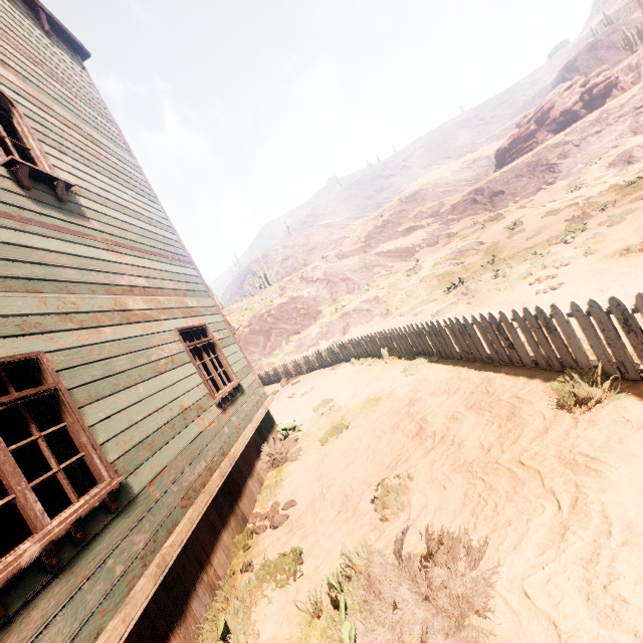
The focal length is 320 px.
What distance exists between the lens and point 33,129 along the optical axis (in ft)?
16.1

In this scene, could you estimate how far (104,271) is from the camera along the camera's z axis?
4.74 meters

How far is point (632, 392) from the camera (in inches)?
136

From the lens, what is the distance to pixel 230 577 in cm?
399

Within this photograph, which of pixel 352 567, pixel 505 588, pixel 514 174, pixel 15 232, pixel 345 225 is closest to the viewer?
pixel 505 588

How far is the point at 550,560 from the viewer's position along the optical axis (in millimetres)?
2301

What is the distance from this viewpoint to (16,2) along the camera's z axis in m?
6.47

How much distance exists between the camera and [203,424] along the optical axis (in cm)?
511

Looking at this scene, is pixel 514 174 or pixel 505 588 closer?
pixel 505 588

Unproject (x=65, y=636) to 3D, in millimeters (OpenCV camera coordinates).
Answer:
(-1791, 2206, 2252)

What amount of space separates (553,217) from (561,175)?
17.5 m

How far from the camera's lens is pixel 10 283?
3.24m

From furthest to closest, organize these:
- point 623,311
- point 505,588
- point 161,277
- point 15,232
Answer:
point 161,277 > point 15,232 > point 623,311 > point 505,588

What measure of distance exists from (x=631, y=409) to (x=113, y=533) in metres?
5.13

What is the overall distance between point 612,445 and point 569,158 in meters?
39.5

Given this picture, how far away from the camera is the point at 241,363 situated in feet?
26.2

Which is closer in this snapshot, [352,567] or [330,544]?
[352,567]

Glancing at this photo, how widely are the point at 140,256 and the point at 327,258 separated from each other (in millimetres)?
32913

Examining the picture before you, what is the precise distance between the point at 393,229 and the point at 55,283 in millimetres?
43829

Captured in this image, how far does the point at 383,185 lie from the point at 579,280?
249 feet

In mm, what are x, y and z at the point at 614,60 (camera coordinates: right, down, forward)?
(48223, -42929, 52938)

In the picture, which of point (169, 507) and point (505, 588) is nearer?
point (505, 588)

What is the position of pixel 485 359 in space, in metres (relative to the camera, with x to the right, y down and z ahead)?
(3.13, 0.72, 6.12)
